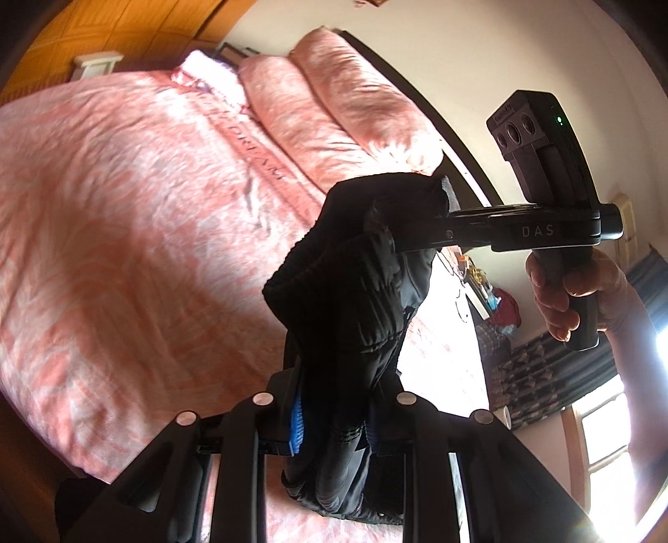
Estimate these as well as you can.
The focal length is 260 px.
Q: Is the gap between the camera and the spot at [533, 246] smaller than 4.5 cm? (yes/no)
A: No
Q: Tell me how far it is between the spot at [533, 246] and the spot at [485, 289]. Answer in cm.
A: Roughly 225.0 cm
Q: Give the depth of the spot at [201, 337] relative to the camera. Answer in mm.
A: Roughly 263 mm
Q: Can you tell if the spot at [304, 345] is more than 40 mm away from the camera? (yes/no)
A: Yes
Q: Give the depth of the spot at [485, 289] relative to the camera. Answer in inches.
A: Roughly 78.2 in
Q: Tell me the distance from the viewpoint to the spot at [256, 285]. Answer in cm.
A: Roughly 36.2 cm
